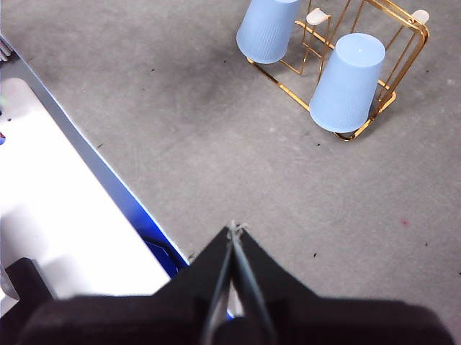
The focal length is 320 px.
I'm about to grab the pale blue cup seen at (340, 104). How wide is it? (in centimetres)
6.6 cm
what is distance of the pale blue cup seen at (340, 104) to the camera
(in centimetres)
40.3 cm
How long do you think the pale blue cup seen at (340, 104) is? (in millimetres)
122 mm
